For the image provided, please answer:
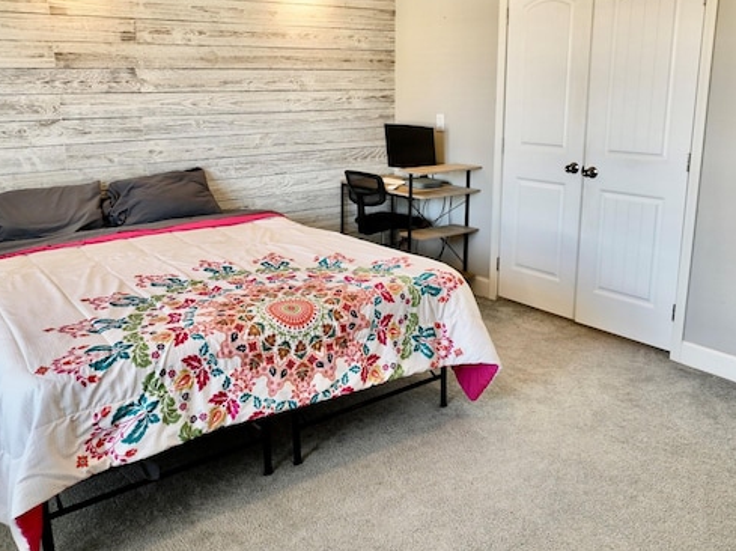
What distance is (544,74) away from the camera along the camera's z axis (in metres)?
3.85

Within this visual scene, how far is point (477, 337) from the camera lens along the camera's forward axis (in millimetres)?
2749

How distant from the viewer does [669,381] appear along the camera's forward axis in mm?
3261

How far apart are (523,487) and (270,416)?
950 millimetres

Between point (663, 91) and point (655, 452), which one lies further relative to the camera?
point (663, 91)

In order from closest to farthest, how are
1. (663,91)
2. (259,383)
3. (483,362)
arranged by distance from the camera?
(259,383), (483,362), (663,91)

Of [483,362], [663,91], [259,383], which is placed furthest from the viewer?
[663,91]

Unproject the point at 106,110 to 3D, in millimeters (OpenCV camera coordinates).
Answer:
(-1516, -955, 3755)

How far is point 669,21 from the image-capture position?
3191 millimetres

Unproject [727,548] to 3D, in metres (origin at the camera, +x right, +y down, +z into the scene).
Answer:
(1.12, 0.85, 2.10)

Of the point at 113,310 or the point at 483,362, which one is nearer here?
the point at 113,310

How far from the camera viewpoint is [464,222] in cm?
465

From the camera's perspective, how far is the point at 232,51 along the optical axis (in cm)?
412

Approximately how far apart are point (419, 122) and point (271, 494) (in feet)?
10.3

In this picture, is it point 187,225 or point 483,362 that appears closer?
point 483,362

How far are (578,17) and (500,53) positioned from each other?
0.58 meters

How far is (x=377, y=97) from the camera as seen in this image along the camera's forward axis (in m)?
4.83

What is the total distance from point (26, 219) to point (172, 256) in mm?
997

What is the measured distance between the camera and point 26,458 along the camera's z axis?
1848mm

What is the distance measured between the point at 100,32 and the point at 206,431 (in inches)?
102

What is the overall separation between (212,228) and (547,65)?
215cm

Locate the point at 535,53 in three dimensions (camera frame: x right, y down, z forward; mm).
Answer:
(1000, -1330, 3882)

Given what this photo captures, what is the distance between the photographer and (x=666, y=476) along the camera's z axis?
8.16 feet
